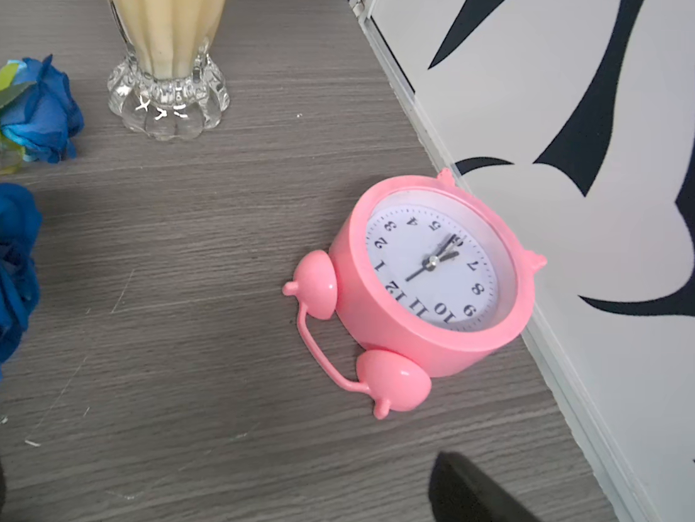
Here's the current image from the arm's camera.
How far into the scene is the desk seen at [209, 276], counting from the camera in centimeters? Leave out the unit.

24.0

How far does the camera sit from the spot at pixel [544, 238] in centimeters? Leave out the unit.

35.9

In this image, which is closer: the spot at pixel [209, 306] or the spot at pixel [673, 425]?

spot at pixel [209, 306]

the depth at the spot at pixel [85, 451] in centimeters? Leave out the unit.

17.8

From the camera, how far is the spot at pixel [463, 502] in centimeters? Leave out the unit.

9.3

Please report the distance between the lens and the spot at pixel [667, 279]. Report lengths in centimeters. Leave out the unit.

29.7

So how far away from us is the spot at pixel [416, 203] in this picture in centimeters? Leave out the unit.

27.8

Estimate, in the real 3D scene, the distance from the spot at pixel [209, 306] to the desk seen at [209, 276]. Report lengths in centimeters. Leave out the unit.

1.9

